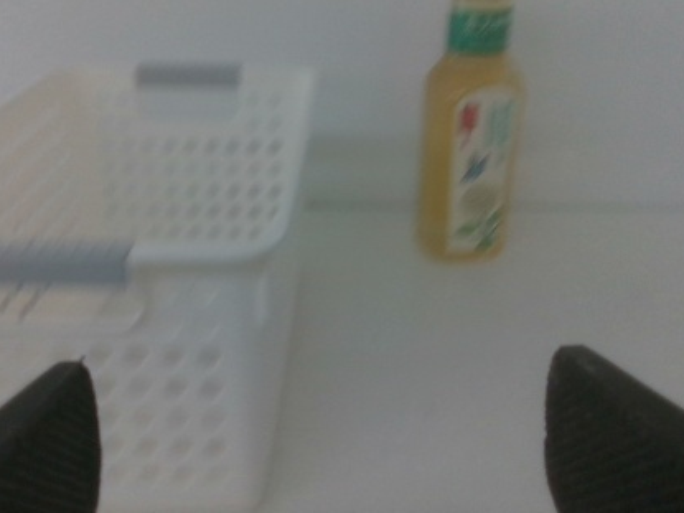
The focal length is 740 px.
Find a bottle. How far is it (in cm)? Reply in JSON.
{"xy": [473, 84], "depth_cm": 47.7}
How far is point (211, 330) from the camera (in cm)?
29.2
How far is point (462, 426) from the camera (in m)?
0.395
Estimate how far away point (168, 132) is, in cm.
52.2
